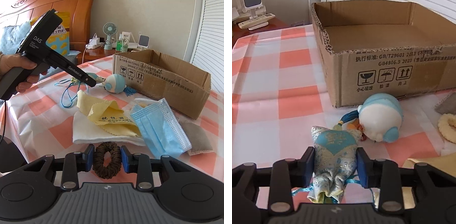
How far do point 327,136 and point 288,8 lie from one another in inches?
37.35

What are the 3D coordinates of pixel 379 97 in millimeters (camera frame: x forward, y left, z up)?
(187, -36, 14)

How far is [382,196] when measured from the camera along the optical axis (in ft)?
0.23

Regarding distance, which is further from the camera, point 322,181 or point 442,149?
point 442,149

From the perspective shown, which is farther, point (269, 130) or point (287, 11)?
point (287, 11)

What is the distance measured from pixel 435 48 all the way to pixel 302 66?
0.20 m

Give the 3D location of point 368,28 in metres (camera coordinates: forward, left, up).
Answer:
(0.386, -0.056, 0.182)

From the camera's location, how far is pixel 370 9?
382 mm

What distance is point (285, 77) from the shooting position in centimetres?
27.6

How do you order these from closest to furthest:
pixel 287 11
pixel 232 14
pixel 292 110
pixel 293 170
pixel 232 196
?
pixel 232 196, pixel 293 170, pixel 292 110, pixel 232 14, pixel 287 11

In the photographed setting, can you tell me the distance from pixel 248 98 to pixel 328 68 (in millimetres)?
120

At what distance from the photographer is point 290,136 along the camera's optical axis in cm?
20.4

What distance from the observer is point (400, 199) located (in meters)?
0.07

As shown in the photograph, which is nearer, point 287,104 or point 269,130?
point 269,130

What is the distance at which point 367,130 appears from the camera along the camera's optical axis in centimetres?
18.2

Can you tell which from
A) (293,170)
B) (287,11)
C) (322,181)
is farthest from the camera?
(287,11)

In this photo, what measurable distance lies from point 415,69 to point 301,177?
18.4 centimetres

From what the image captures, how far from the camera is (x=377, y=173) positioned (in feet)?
0.33

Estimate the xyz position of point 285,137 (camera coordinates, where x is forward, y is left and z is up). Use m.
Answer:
(0.202, 0.065, -0.028)

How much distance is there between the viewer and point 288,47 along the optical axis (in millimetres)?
343

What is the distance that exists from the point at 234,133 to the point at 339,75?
141 millimetres

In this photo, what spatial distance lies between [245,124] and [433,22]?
0.40 m

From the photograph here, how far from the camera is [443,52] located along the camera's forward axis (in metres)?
0.20
